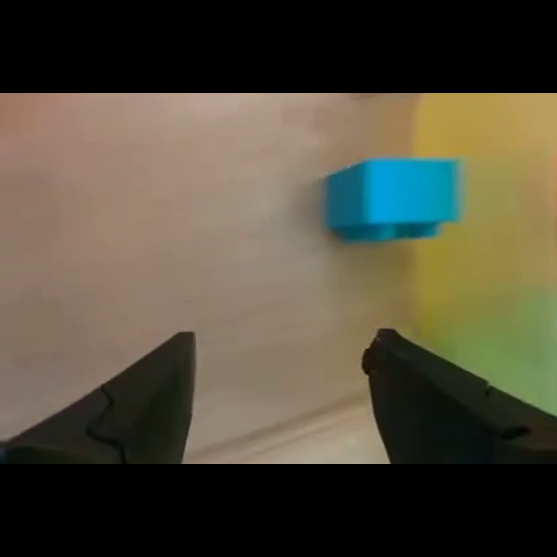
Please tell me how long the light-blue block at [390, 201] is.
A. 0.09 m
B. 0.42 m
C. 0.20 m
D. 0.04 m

D

